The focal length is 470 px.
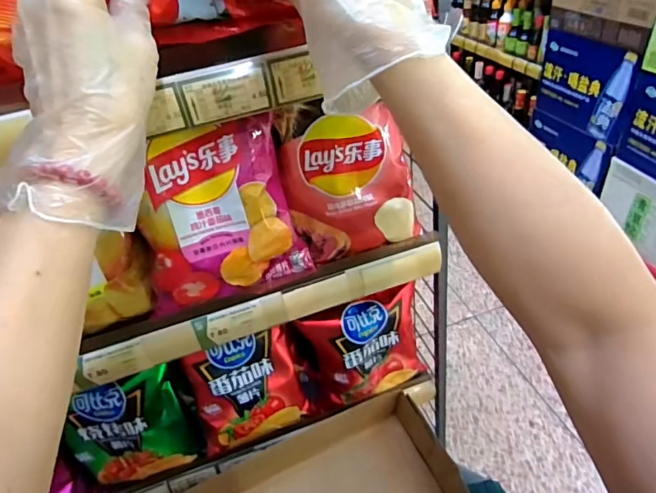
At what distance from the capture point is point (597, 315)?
244 millimetres

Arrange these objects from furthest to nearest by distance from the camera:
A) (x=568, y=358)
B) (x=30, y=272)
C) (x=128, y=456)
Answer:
(x=128, y=456)
(x=568, y=358)
(x=30, y=272)

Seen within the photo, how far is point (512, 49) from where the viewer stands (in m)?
1.619

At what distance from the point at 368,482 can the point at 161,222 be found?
1.274ft

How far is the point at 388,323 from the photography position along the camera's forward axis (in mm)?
569

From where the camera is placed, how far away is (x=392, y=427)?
59.3 cm

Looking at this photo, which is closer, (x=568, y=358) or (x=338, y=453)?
(x=568, y=358)

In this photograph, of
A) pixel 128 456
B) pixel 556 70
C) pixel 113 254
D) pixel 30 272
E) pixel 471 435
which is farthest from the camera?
pixel 556 70

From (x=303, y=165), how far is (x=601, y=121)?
116.0 centimetres

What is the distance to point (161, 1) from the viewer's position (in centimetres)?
29.1

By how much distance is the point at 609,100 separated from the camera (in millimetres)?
1219

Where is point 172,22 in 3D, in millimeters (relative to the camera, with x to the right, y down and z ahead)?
(-101, -146, 303)

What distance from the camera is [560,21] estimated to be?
128.2cm

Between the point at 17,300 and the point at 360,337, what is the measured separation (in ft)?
1.301

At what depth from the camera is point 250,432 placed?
0.574 m

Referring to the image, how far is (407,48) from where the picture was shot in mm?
231

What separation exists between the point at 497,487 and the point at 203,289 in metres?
0.433

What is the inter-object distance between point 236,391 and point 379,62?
43.6 cm

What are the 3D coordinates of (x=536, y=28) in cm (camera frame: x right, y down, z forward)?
(67.4, -70.4, 150.5)

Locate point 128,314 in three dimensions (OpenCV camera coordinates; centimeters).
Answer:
(-18.9, 6.4, 44.0)

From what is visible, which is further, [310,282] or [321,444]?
[321,444]

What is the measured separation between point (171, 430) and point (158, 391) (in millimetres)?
56

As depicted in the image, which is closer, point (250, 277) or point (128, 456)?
point (250, 277)
